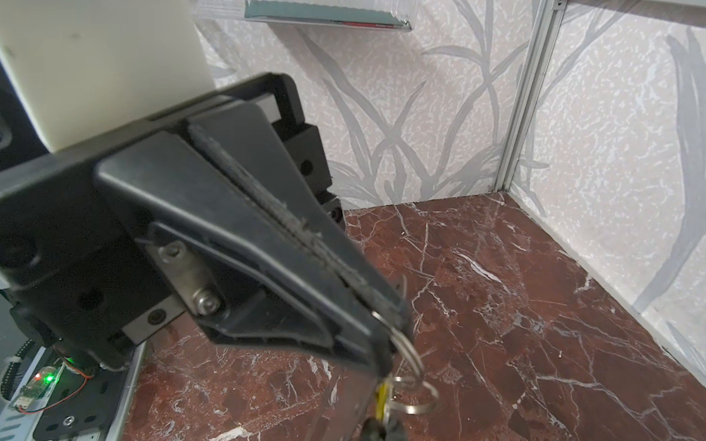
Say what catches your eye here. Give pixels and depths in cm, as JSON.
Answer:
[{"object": "yellow key", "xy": [381, 398], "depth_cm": 8.7}, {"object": "plate", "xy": [327, 436], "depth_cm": 36.1}]

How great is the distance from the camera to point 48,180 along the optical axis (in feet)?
0.27

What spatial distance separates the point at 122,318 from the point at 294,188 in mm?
75

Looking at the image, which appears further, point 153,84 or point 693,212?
point 693,212

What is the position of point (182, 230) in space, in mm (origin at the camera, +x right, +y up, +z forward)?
(-41, -3, 84)

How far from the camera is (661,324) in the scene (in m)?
0.47

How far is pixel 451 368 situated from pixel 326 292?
415mm

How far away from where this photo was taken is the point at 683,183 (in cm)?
44.1

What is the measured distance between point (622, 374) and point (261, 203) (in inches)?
21.20

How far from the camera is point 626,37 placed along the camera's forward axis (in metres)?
0.51

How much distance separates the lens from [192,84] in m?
0.12

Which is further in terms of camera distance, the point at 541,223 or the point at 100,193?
the point at 541,223

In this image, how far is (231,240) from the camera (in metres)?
0.07

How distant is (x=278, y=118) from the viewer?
0.450ft

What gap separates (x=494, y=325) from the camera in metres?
0.47

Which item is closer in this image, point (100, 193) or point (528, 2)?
point (100, 193)

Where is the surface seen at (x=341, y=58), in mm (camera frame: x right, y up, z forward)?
(-18, 273, 626)

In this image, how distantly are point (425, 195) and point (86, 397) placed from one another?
68.6 cm
